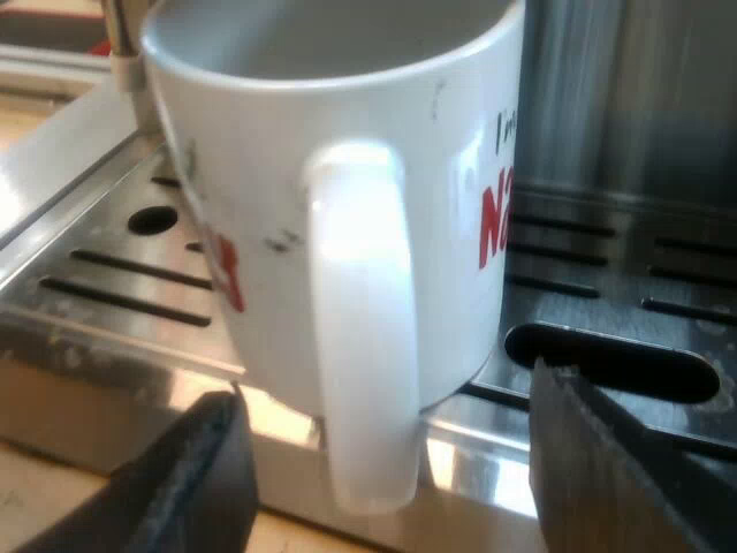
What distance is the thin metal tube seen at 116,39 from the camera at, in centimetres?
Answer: Maybe 27.1 cm.
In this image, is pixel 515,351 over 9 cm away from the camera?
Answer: yes
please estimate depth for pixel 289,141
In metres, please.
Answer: Depth: 0.127 m.
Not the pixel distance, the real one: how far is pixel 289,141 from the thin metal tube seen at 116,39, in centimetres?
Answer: My estimate is 18.0 cm.
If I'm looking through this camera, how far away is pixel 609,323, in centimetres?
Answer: About 20.5 cm.
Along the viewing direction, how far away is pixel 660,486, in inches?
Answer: About 3.3 in from the camera.
